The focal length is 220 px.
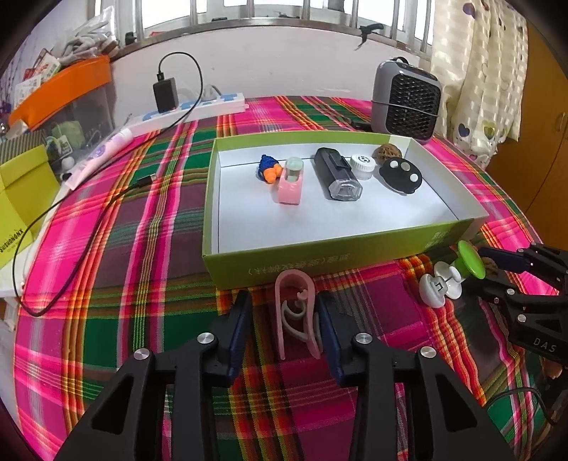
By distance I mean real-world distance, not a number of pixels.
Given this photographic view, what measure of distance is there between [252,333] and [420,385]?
0.298 ft

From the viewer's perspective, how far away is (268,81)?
1.482 feet

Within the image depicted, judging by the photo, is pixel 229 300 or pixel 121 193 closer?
pixel 229 300

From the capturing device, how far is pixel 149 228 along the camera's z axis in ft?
0.536

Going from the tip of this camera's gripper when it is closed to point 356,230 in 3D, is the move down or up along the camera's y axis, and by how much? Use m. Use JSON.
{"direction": "up", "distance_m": 0.043}

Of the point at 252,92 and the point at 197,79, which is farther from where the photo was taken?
the point at 252,92

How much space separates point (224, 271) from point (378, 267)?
10.3 centimetres

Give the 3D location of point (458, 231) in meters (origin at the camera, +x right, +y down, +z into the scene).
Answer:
(0.145, -0.008, 0.139)

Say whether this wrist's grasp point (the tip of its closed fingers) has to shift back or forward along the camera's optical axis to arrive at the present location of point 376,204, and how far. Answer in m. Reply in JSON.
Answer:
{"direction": "forward", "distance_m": 0.056}

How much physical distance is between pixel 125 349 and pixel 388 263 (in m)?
0.192

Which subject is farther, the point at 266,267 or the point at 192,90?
the point at 192,90

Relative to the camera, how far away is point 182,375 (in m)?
0.055

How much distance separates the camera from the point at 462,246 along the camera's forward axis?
0.375 feet

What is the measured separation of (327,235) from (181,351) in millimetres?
126

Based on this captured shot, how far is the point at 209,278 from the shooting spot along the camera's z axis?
0.136m

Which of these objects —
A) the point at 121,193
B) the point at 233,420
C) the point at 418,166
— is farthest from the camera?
the point at 418,166

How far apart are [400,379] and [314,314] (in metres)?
0.059

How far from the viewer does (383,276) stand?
0.140 metres

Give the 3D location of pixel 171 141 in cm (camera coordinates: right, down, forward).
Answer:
(-17.1, -15.2, 27.7)

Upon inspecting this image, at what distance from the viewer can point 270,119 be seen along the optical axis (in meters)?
0.324

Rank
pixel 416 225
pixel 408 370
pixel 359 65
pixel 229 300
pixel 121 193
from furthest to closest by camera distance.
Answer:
pixel 359 65 → pixel 121 193 → pixel 416 225 → pixel 229 300 → pixel 408 370

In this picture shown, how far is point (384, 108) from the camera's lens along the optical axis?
0.247m

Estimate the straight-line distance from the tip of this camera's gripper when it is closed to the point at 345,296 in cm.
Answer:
3.9

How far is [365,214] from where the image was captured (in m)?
0.177

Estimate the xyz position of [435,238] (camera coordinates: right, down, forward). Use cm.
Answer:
(11.4, -0.2, 13.6)

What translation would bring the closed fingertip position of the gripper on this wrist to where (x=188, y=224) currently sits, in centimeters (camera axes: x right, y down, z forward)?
(-7.8, -4.8, 3.6)

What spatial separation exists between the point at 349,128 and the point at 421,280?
280mm
